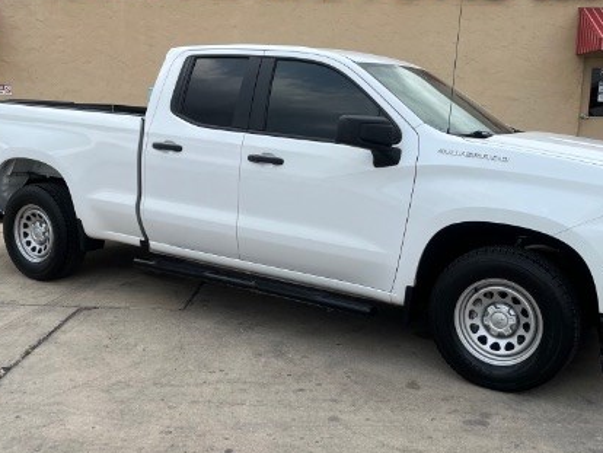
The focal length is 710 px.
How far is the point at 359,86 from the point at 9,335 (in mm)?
2838

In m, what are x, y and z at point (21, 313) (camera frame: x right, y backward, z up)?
(-2.05, -5.25, -0.64)

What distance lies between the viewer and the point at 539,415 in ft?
12.6

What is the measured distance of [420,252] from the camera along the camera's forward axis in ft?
13.6

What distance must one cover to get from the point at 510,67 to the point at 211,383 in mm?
10800

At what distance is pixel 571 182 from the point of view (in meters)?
3.71

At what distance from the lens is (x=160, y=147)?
5038 mm

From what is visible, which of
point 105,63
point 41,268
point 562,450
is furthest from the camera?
point 105,63

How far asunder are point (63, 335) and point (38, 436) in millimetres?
1412

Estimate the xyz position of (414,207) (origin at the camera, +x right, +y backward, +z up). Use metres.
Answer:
(0.65, -4.14, 0.11)

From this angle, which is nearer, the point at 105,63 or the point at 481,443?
the point at 481,443

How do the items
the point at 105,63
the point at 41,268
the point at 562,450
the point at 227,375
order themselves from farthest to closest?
1. the point at 105,63
2. the point at 41,268
3. the point at 227,375
4. the point at 562,450

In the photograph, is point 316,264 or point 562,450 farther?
point 316,264

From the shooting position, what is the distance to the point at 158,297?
5.73 metres

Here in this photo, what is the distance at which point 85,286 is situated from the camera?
235 inches

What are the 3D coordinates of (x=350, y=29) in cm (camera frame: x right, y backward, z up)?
(92, -1338, 370)

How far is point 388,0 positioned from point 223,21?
3.13 meters

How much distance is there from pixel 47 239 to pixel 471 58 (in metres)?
9.59

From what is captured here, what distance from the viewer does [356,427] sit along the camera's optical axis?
144 inches

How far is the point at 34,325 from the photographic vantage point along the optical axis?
501 centimetres

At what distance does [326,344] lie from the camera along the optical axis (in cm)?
482

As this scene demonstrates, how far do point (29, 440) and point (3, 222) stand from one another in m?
3.21

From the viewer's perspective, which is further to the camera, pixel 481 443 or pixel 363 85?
pixel 363 85
